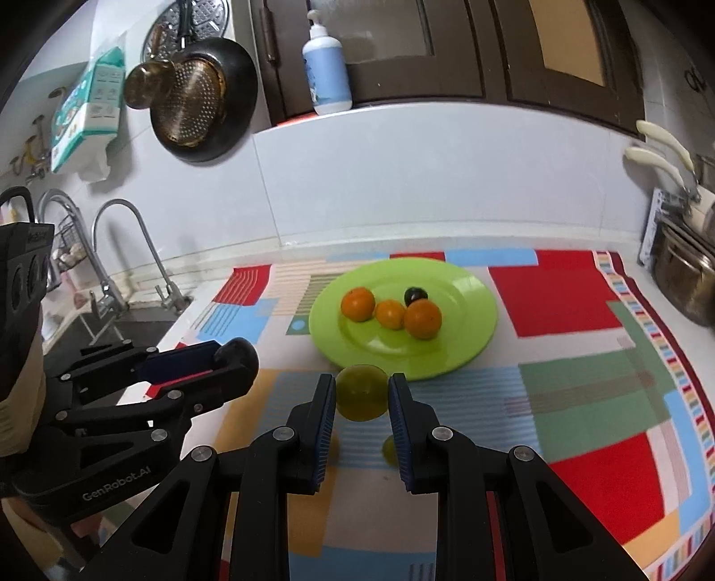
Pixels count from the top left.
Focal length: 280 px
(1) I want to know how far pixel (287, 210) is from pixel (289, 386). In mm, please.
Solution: 290
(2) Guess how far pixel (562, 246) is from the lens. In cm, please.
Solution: 37
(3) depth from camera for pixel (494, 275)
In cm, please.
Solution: 37
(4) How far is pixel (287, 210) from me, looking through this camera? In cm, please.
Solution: 42
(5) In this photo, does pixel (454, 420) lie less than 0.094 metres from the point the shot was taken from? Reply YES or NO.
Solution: NO
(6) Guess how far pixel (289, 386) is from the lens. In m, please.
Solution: 0.27
